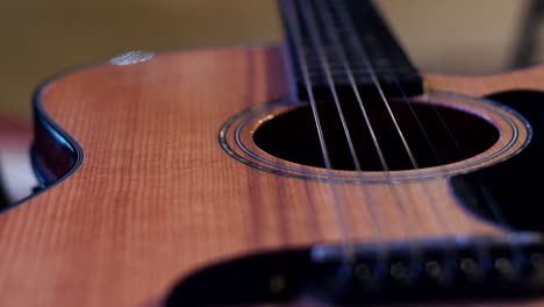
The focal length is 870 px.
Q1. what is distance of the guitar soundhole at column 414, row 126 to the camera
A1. 35.7 cm or so.

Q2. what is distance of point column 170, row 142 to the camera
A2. 32.4 cm or so.

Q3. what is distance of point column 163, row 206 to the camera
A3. 27.9 cm or so.

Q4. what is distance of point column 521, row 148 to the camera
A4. 30.9 cm or so.

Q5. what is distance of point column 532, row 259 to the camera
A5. 24.8 cm or so.

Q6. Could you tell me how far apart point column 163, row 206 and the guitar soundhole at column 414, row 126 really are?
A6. Best guess: 12.5 cm.

